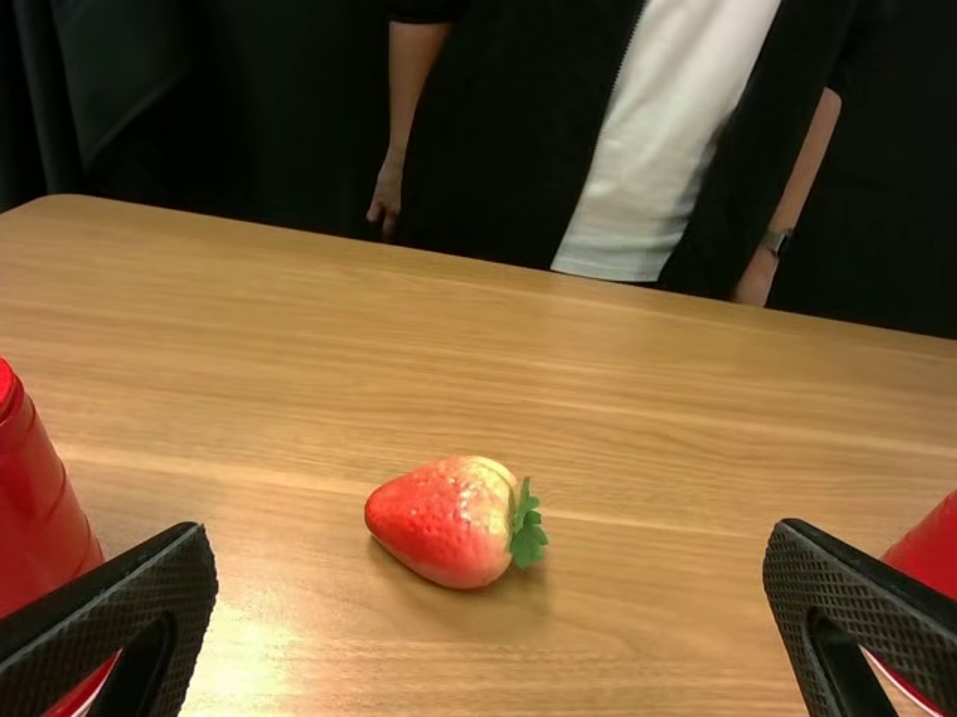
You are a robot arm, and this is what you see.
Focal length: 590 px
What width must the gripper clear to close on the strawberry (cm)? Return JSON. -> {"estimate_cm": 7.0}
